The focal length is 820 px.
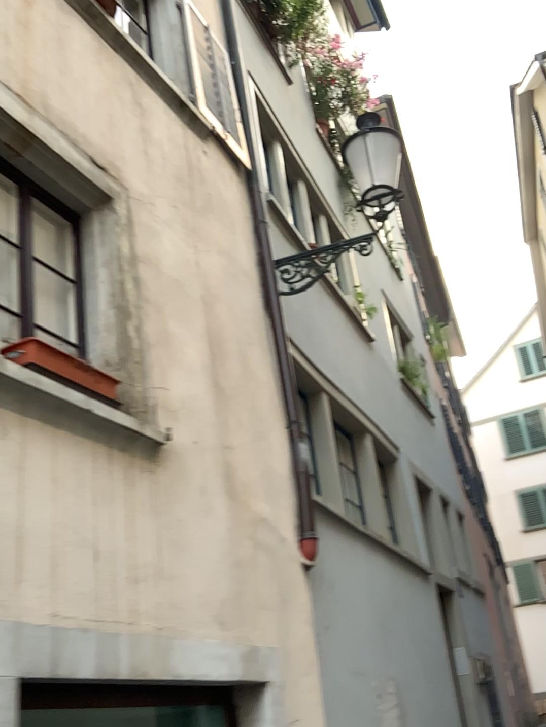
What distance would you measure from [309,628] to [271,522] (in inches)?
26.6

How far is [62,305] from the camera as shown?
13.3 ft

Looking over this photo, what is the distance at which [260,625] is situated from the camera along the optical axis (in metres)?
4.31

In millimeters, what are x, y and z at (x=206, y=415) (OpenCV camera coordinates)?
(-365, 291, 4481)

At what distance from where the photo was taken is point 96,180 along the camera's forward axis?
4.27 m

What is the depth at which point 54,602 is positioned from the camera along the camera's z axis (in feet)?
9.86

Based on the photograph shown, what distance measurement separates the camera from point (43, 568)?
299 cm

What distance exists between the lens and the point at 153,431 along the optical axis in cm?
385

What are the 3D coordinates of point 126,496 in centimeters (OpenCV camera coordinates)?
(-65, 59, 359)

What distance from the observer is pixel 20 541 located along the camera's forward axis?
2.93 m

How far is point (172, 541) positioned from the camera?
380 cm

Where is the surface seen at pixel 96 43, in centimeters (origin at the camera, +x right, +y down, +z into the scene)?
(-103, -185, 483)

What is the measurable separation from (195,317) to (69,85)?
1.41 m

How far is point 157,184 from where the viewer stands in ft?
16.4
